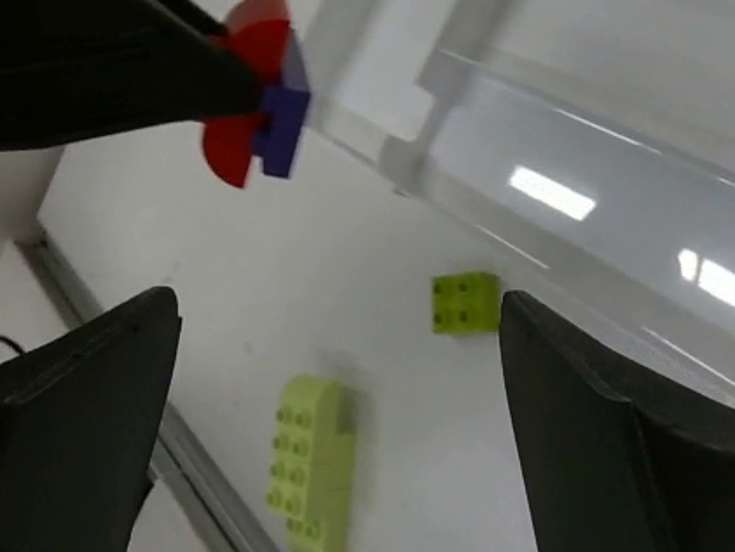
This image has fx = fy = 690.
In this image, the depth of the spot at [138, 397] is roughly 5.0in.
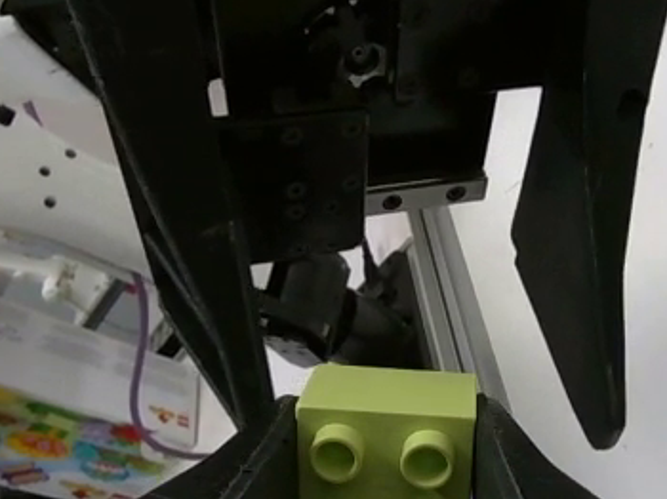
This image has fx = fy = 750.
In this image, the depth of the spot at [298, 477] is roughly 5.1in.
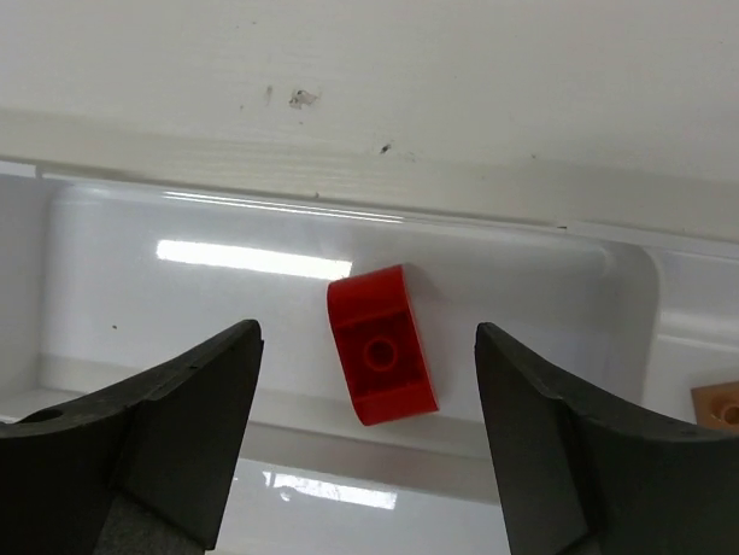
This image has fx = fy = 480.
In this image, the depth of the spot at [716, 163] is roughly 7.1in.
